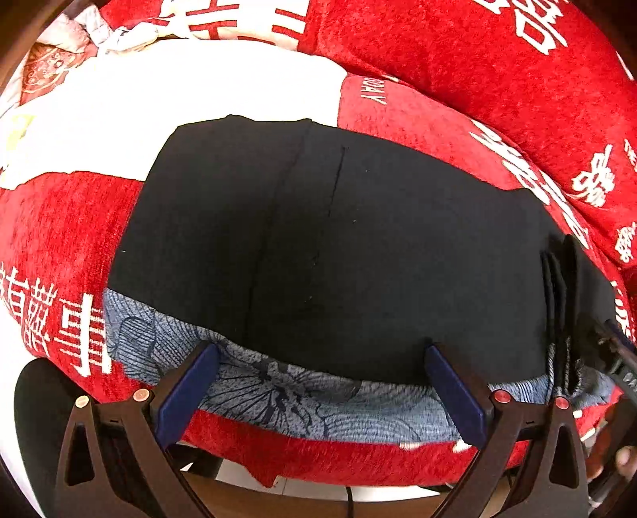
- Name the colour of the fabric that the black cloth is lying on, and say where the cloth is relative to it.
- The black cloth is on top of red and white fabric.
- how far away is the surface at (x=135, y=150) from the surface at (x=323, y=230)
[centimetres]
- approx. 17.6 centimeters
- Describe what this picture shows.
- A folded black cloth and a blue-grey patterned cloth lie on red fabric with white characters, with dark gripper jaws with blue pads reaching in from the bottom.
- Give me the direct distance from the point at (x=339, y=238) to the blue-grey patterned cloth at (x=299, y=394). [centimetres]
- approx. 7.6 centimeters
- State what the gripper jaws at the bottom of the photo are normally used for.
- They are normally used to grasp and hold objects.
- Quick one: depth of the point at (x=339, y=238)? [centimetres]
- approx. 11.7 centimeters
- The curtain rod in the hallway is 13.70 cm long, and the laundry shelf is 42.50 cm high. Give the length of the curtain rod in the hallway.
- The curtain rod in the hallway is 13.70 cm long.
